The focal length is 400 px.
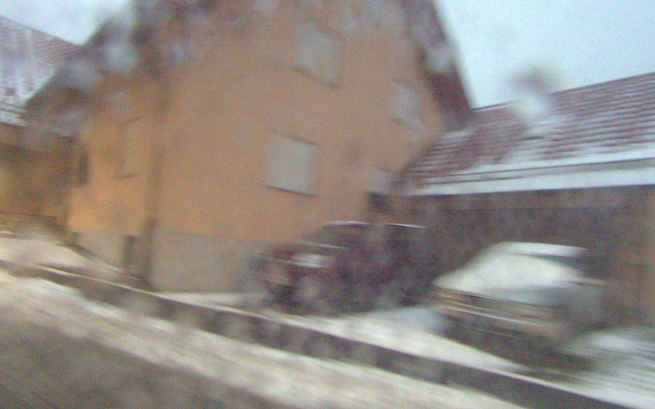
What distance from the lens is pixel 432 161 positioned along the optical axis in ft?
40.3

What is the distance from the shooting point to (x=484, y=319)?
5.39 meters

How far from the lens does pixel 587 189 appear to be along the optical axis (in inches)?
324

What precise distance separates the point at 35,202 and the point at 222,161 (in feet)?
29.2

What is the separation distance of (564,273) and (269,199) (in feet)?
18.3

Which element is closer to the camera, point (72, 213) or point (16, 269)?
point (16, 269)

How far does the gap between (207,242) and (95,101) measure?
6.29m

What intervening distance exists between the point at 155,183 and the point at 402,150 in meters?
7.51

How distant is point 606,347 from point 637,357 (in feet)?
1.82

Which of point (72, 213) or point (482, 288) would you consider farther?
point (72, 213)

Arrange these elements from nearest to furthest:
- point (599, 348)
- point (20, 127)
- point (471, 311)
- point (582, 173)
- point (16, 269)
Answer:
point (471, 311)
point (599, 348)
point (16, 269)
point (582, 173)
point (20, 127)

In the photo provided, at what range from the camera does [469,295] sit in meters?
5.75

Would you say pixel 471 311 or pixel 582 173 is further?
pixel 582 173

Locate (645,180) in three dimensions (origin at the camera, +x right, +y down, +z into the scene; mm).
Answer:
(5762, -409, 7431)

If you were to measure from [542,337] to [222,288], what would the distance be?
5.43 meters

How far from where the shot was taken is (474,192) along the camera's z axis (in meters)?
9.52

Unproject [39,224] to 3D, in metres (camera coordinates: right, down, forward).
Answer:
(-8.60, 0.57, 11.76)

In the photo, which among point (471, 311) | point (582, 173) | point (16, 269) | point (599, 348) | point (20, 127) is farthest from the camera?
point (20, 127)

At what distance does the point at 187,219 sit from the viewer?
722 cm

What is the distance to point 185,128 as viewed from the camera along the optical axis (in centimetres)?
728

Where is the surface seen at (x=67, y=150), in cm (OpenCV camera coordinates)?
(-829, -163, 1268)

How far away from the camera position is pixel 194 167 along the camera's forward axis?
738 cm

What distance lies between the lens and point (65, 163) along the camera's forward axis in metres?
12.1
